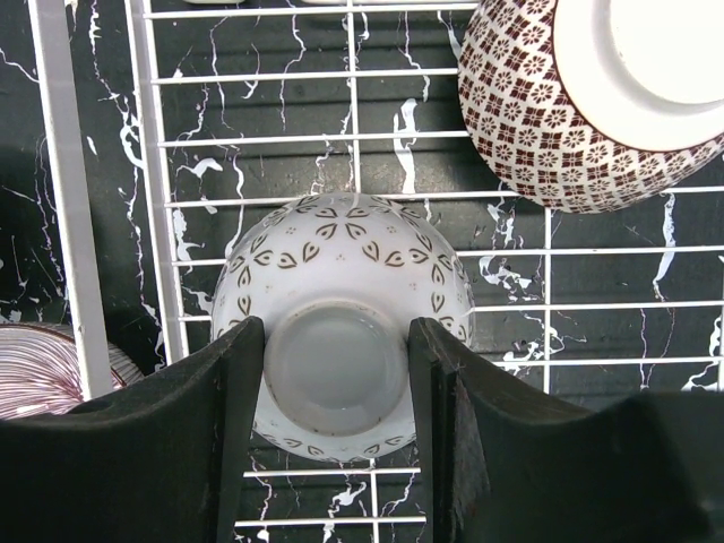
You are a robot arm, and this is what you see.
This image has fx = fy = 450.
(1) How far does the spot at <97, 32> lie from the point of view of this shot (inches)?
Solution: 8.9
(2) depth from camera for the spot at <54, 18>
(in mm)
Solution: 130
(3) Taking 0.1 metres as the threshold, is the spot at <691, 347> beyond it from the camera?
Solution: Yes.
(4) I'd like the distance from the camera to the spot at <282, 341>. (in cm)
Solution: 14.7
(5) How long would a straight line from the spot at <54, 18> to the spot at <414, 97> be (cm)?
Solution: 15.6
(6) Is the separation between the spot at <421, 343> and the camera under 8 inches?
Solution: Yes.
